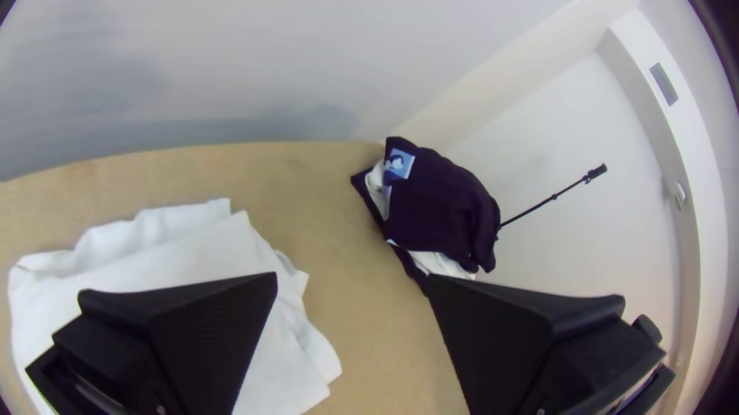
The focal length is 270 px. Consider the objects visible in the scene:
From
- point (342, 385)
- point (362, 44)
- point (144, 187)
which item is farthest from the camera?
point (362, 44)

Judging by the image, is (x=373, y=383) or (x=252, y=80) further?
(x=252, y=80)

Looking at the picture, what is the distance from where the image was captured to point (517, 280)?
148.6 centimetres

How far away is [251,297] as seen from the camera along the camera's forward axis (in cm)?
8.6

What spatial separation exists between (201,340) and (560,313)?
8.8 centimetres

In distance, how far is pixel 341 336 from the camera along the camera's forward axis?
31.2 cm

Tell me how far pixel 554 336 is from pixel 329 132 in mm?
734

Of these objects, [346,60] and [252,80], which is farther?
[346,60]

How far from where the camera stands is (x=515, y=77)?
0.917m

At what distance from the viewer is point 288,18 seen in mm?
301

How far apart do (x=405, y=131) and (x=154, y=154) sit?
91.4 cm

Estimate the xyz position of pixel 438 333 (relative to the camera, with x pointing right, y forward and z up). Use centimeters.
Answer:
(16.5, 44.6, -23.0)

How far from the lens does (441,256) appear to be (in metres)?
0.455

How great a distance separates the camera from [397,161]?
1.392ft

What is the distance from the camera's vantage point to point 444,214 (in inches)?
14.95

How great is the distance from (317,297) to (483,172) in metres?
1.614

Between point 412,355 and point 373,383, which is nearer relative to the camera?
point 373,383

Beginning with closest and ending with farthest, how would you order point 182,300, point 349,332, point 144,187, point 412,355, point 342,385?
point 182,300, point 144,187, point 342,385, point 349,332, point 412,355

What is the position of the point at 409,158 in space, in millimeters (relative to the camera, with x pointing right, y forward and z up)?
(95, 421, 88)

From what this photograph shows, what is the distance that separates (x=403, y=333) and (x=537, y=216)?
4.802ft

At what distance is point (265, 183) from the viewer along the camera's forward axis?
34.8 centimetres

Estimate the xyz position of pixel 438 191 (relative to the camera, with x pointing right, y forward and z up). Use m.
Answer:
(0.133, 0.389, 0.032)

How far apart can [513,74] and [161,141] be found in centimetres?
124.6
